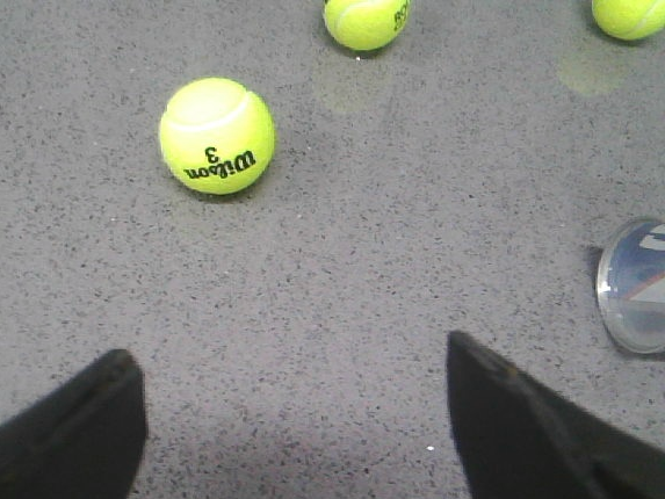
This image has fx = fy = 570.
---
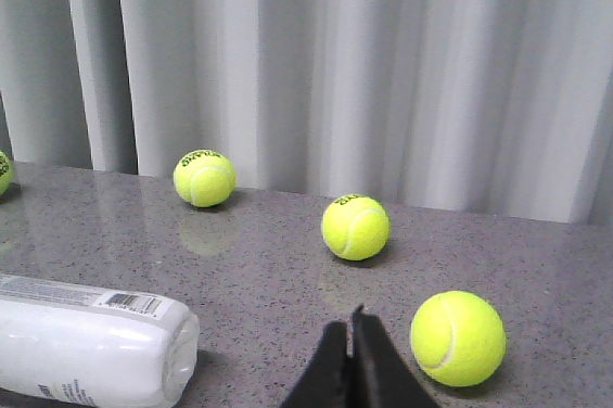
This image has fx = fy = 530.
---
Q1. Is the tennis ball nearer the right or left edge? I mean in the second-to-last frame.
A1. Left.

